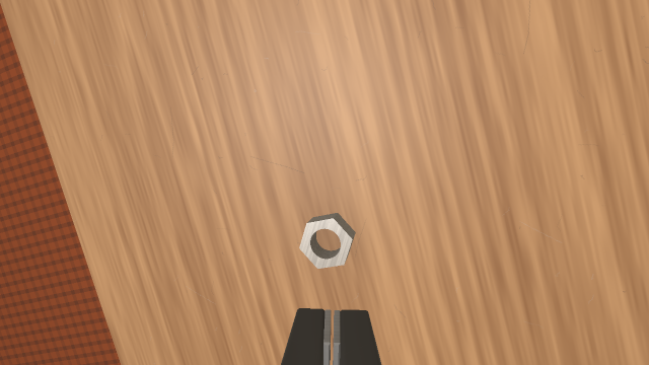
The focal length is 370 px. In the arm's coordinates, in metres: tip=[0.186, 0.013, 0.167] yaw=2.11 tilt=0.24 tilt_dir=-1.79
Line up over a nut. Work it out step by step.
Nut: pixel (321, 253)
Where the gripper would land: (362, 248)
Offset right in the image ≈ -0.021 m
Offset up in the image ≈ -0.002 m
Image right, in the arm's axes = (cos(yaw), sin(yaw)) = (cos(2.11), sin(2.11)) = (-0.513, 0.858)
Image up, in the arm's axes = (-sin(yaw), cos(yaw)) = (-0.858, -0.513)
Move = offset right × image right + offset up × image up = -0.021 × (-0.513, 0.858) + (-0.002) × (-0.858, -0.513) = (0.012, -0.017) m
Target = tip + move = (0.186, 0.013) + (0.012, -0.017) = (0.198, -0.004) m
Distance to move = √(0.012² + (-0.017)²) = 0.021 m
Lined up before moving (within 0.02 m)? 0.021 ≥ 0.02, so no
